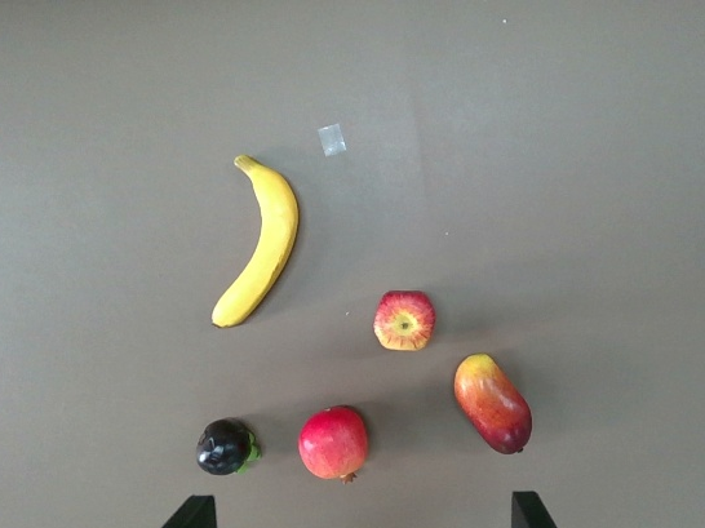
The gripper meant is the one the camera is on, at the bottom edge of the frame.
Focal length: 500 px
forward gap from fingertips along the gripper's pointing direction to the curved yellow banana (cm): 38.1
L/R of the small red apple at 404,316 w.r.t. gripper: right
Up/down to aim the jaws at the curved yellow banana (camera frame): up
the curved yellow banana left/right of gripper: left
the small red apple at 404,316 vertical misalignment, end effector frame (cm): up: 3.0
